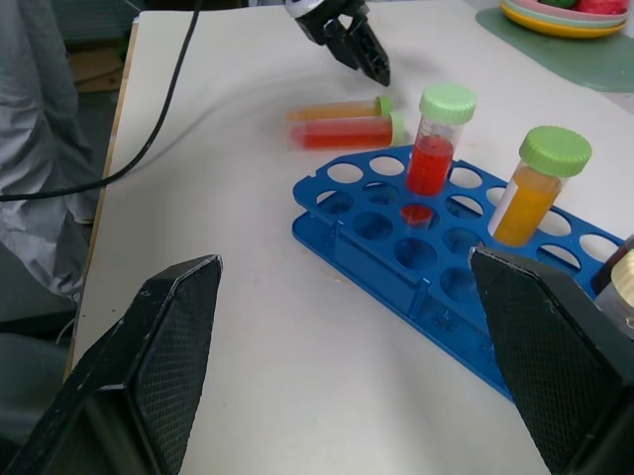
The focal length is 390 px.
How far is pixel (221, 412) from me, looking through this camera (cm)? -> 22.3 centimeters.
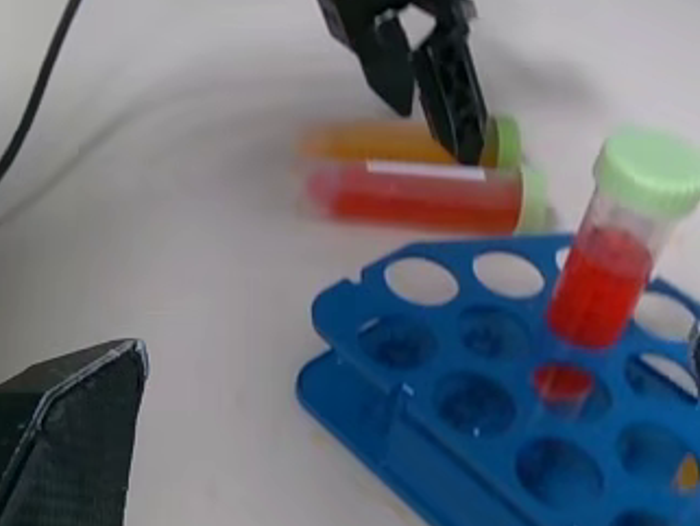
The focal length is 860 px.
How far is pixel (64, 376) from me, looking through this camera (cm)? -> 8.0 centimeters.
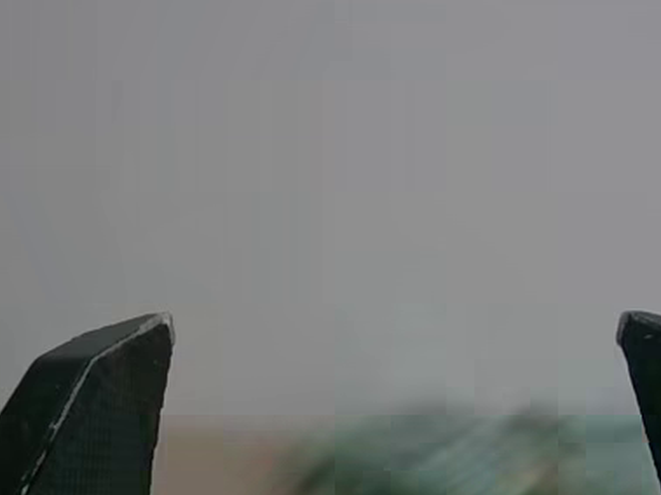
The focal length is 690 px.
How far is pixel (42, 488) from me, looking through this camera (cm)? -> 6.1 centimeters.
